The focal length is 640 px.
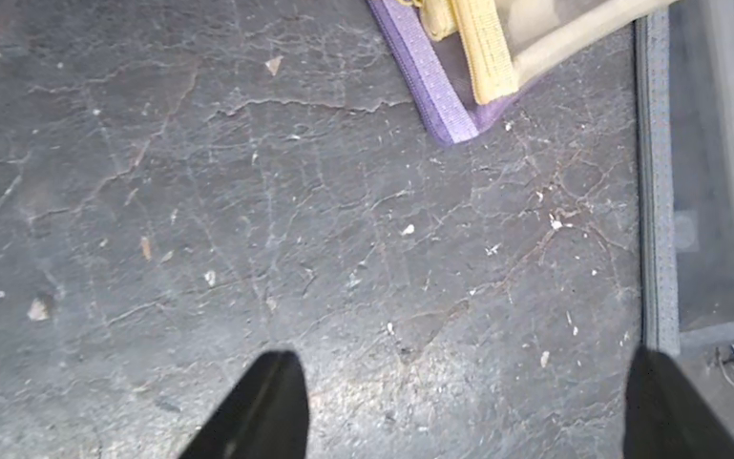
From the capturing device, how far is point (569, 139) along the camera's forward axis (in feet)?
0.885

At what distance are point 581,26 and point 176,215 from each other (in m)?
0.163

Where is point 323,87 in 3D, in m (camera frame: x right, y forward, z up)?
(-0.014, 0.224, 0.048)

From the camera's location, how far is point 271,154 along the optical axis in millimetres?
222

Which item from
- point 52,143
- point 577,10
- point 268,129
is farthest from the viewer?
point 577,10

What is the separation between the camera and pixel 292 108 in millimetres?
221

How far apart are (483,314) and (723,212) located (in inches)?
5.28

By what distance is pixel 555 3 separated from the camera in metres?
0.241

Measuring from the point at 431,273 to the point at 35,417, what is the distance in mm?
132

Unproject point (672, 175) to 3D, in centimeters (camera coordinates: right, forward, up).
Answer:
(14.9, 29.3, 2.5)

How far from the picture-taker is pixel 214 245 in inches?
8.65

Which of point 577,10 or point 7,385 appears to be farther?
point 577,10

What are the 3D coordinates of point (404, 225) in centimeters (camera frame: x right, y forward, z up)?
(1.6, 24.5, 0.3)

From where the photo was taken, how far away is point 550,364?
11.19 inches

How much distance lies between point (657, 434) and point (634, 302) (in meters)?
0.238

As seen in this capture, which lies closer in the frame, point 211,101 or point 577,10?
point 211,101

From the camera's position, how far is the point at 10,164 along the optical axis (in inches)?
7.65

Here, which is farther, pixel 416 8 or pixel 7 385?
pixel 416 8

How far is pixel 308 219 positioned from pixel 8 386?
9.5 cm

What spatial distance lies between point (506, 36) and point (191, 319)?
5.81 inches

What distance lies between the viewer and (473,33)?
224mm

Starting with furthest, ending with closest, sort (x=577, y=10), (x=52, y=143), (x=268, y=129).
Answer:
(x=577, y=10) → (x=268, y=129) → (x=52, y=143)

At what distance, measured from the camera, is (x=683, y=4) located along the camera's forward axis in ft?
0.871
